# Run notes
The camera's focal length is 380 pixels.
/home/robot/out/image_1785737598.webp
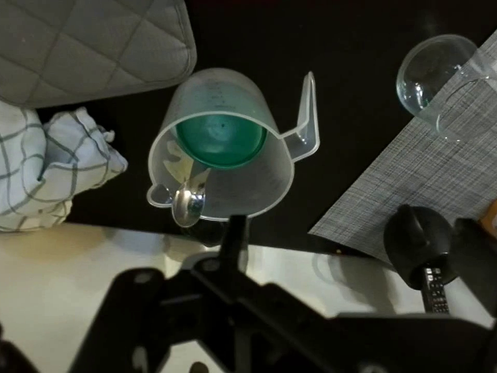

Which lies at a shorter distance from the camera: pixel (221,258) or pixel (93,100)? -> pixel (221,258)
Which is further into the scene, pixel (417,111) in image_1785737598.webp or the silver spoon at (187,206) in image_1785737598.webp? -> pixel (417,111) in image_1785737598.webp
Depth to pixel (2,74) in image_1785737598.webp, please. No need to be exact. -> about 378mm
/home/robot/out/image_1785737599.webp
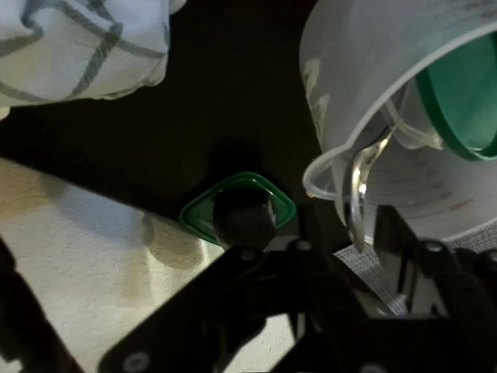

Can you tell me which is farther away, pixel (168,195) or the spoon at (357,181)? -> pixel (168,195)
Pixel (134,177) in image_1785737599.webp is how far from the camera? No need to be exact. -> about 304mm
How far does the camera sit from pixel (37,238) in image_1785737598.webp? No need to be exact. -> about 509mm
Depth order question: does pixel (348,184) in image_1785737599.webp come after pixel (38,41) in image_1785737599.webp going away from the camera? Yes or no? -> yes
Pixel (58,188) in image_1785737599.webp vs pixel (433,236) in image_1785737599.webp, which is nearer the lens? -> pixel (433,236) in image_1785737599.webp
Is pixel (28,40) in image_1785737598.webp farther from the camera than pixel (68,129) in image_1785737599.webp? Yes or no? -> yes
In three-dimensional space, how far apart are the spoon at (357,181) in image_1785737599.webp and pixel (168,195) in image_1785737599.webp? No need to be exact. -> about 195mm
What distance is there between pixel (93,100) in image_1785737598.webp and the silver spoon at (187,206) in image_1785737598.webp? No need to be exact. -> about 152mm
